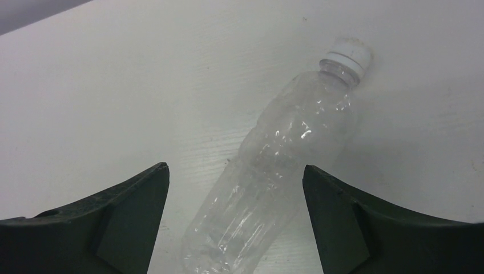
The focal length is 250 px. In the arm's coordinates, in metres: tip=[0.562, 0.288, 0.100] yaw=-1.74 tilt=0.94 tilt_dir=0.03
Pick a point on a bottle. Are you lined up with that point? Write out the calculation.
Bottle: pixel (301, 132)
Where the gripper would land if lowered vertically: (259, 159)
Offset right in the image ≈ 0.039 m
Offset up in the image ≈ 0.024 m
Image right, in the arm's axes = (cos(yaw), sin(yaw)) = (cos(-1.74), sin(-1.74)) = (-0.168, -0.986)
Image up, in the arm's axes = (-sin(yaw), cos(yaw)) = (0.986, -0.168)
Move = offset right × image right + offset up × image up = 0.039 × (-0.168, -0.986) + 0.024 × (0.986, -0.168) = (0.017, -0.042) m
Goal = tip + move = (0.562, 0.288) + (0.017, -0.042) = (0.579, 0.246) m
Distance to move = √(0.017² + (-0.042)²) = 0.045 m
Lined up (within 0.02 m)? 0.045 ≥ 0.02, so no
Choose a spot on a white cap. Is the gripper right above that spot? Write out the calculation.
White cap: pixel (350, 53)
Where the gripper would land if lowered vertically: (259, 159)
Offset right in the image ≈ 0.077 m
Offset up in the image ≈ 0.086 m
Image right, in the arm's axes = (cos(yaw), sin(yaw)) = (cos(-1.74), sin(-1.74)) = (-0.168, -0.986)
Image up, in the arm's axes = (-sin(yaw), cos(yaw)) = (0.986, -0.168)
Move = offset right × image right + offset up × image up = 0.077 × (-0.168, -0.986) + 0.086 × (0.986, -0.168) = (0.072, -0.090) m
Goal = tip + move = (0.562, 0.288) + (0.072, -0.090) = (0.634, 0.198) m
Distance to move = √(0.072² + (-0.090)²) = 0.115 m
Lined up (within 0.02 m)? 0.115 ≥ 0.02, so no
